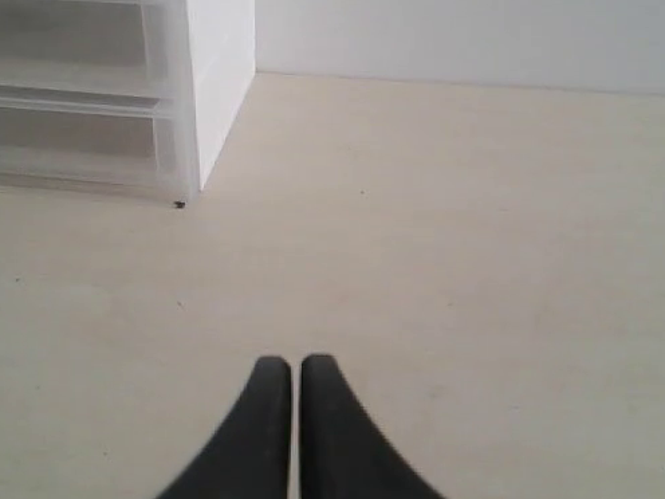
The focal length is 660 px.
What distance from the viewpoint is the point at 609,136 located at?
1.894 feet

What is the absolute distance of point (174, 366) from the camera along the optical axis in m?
0.34

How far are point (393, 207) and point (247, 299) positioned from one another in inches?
5.54

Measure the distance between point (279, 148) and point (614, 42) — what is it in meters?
0.33

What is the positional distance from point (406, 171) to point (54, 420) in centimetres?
31.2

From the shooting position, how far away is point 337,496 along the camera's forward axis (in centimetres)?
7.5

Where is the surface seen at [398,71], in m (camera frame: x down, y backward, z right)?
(-0.177, -0.655, 0.066)

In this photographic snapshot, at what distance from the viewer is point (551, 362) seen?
355 millimetres

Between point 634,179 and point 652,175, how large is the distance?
16mm

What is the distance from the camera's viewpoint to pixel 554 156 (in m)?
0.54

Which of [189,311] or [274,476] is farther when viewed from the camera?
[189,311]

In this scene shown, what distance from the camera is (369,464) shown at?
8.2cm

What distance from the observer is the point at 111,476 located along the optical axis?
287 mm

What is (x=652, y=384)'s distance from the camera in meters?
0.35

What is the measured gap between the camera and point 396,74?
0.66 meters

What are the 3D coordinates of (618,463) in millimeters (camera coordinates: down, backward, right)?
(94, -306, 126)

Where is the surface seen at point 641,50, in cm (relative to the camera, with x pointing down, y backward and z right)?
(-18.5, -62.4, 28.5)

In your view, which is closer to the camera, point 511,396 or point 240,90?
point 511,396

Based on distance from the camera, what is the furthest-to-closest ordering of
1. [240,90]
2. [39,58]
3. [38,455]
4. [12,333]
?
[240,90] > [39,58] > [12,333] > [38,455]

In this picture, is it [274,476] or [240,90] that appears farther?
[240,90]

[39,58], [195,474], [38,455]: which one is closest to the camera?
[195,474]

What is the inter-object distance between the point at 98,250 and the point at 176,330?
0.10 metres

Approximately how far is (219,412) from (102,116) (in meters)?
0.23
